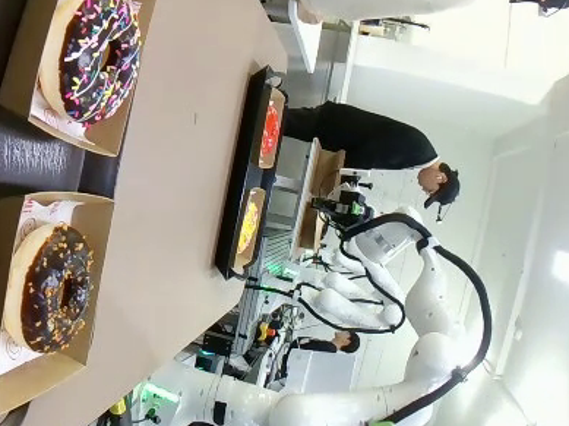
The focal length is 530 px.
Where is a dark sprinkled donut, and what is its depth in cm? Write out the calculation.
Location: (56, 293)
Edge pixels: (46, 351), (67, 226)
Span in the image = sqrt((67 - 46)**2 + (351 - 226)**2) = 127 px
True span ~ 9.1 cm
Depth = focal length * true span / span in the image = 530 * 9.1 / 127 = 38.0 cm
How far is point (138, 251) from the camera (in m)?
0.596
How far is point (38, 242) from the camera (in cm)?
33.5
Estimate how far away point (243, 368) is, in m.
3.038
